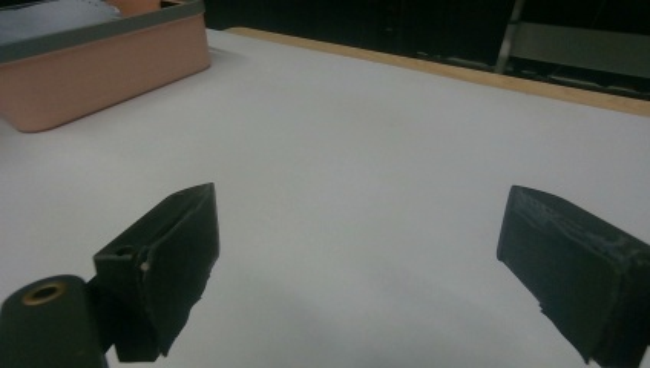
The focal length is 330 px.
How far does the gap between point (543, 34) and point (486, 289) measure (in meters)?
1.636

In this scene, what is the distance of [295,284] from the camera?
19.8cm

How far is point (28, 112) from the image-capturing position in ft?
1.096

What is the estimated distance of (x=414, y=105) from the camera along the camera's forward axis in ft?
1.209

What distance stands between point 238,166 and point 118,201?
97 mm

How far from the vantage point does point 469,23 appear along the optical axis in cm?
171.7

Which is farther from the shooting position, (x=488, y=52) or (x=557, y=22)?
(x=488, y=52)

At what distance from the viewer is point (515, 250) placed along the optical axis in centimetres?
8.3

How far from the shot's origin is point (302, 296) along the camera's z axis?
0.191 m

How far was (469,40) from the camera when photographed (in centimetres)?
176.8

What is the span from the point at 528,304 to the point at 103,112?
0.444 m

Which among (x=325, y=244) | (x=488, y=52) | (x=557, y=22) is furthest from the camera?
(x=488, y=52)

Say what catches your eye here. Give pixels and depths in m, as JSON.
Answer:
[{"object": "bin", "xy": [98, 69], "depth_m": 0.362}]

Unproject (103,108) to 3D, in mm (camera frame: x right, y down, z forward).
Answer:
(-257, -88, 385)

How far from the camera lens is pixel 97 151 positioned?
32.0 centimetres

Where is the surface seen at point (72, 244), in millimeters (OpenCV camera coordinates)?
(-174, 42, 229)

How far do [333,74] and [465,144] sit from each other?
213mm

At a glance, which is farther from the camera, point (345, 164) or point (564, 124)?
point (564, 124)
